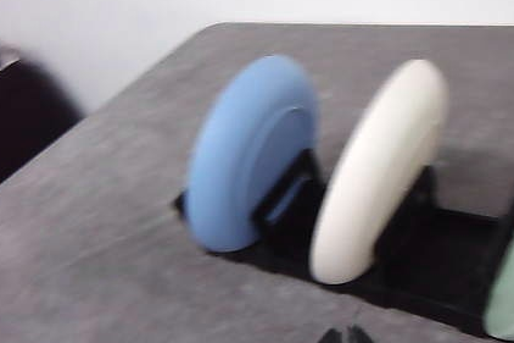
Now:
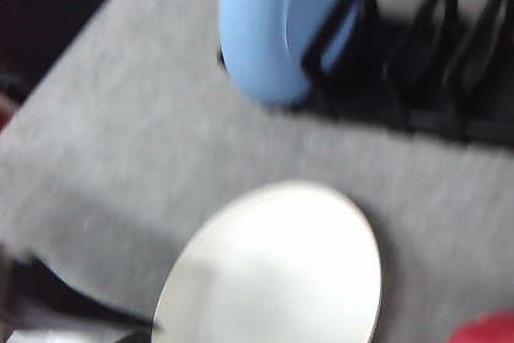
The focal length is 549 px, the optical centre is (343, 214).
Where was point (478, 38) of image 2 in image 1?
[399, 218]
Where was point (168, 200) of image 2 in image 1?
[96, 331]
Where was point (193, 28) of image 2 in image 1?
[145, 173]
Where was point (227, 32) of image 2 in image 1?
[193, 188]
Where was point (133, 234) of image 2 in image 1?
out of view
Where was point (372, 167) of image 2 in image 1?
[302, 317]
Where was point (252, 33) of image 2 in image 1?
[215, 192]
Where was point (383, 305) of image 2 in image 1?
out of view
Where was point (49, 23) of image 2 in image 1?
out of view
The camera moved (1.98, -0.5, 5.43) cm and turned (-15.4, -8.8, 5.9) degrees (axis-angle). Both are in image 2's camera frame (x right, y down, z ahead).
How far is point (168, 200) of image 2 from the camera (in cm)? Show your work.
Match in image 1: (96, 331)
Lens distortion: small
Without the rotation = (96, 331) rotated by (15.4, 8.8, -5.9) degrees = (201, 198)
Parallax in x = 201 - 168 = 33 px
Pixels from centre = 201 - 343 = -142 px
Depth = (focal length * move right - pixels from centre * move ahead) / parallax = (549 * 1.98 - (-142) * 5.43) / 33 = (1087.02 - (-771.06)) / 33 = 1858.08 / 33 = 56.3 cm
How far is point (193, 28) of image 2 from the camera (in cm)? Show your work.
Match in image 1: (145, 173)
Lens distortion: small
Without the rotation = (145, 173) rotated by (15.4, 8.8, -5.9) degrees = (218, 40)
Parallax in x = 218 - 193 = 25 px
Pixels from centre = 218 - 343 = -125 px
Depth = (focal length * move right - pixels from centre * move ahead) / parallax = (549 * 1.98 - (-125) * 5.43) / 25 = (1087.02 - (-678.75)) / 25 = 1765.77 / 25 = 70.6 cm
